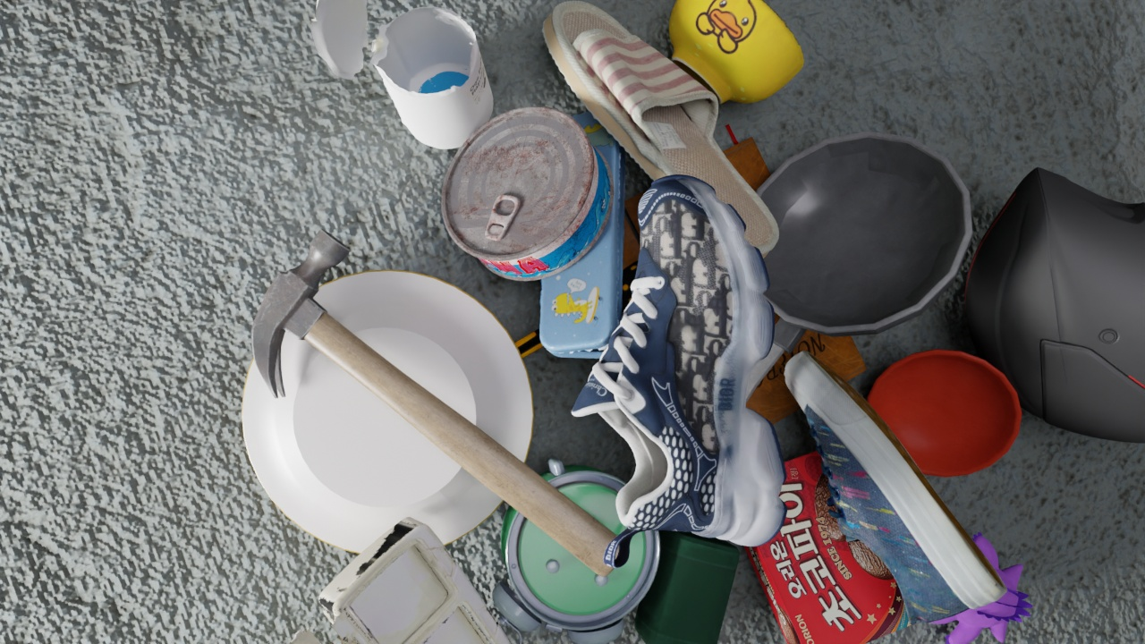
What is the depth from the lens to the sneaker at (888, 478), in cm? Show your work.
Opposite edges: (788, 361), (976, 608)
Real size across the line of sight ≈ 25.1 cm
Size in the image = sqrt((976 - 788)^2 + (608 - 361)^2) = 310 px
Focal length ≈ 820 px
Depth = focal length * real size / size in the image = 820 * 25.1 / 310 = 66.4 cm
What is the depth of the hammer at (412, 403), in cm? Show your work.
Opposite edges: (307, 253), (606, 577)
Real size across the line of sight ≈ 33.0 cm
Size in the image = sqrt((606 - 307)^2 + (577 - 253)^2) = 441 px
Depth = focal length * real size / size in the image = 820 * 33.0 / 441 = 61.4 cm
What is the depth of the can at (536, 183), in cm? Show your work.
Opposite edges: (525, 107), (525, 280)
Real size across the line of sight ≈ 13.5 cm
Size in the image = 280 - 107 = 173 px
Depth = focal length * real size / size in the image = 820 * 13.5 / 173 = 64.0 cm
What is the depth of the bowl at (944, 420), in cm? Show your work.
Opposite edges: (907, 356), (992, 465)
Real size across the line of sight ≈ 12.2 cm
Size in the image = sqrt((992 - 907)^2 + (465 - 356)^2) = 138 px
Depth = focal length * real size / size in the image = 820 * 12.2 / 138 = 72.5 cm
